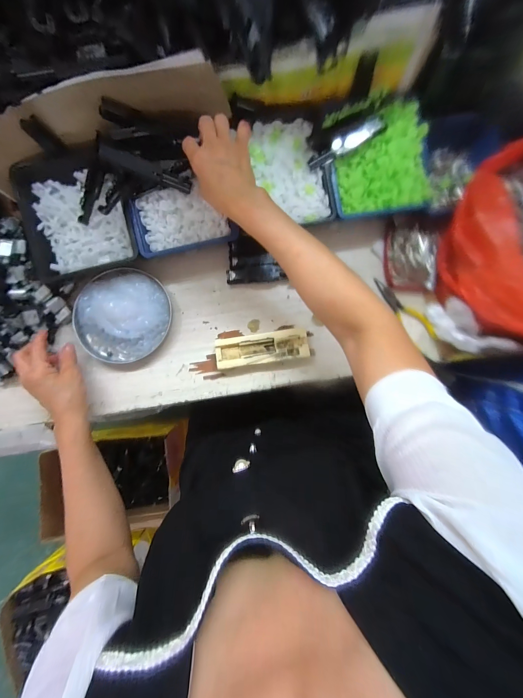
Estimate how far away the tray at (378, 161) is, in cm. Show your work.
Opposite edges: (373, 98), (373, 216)
True size ≈ 17.1 cm
Size in the image = 216 − 98 = 118 px
Focal length ≈ 280 px
Distance = focal length × true size / size in the image = 280 × 17.1 / 118 = 40.6 cm
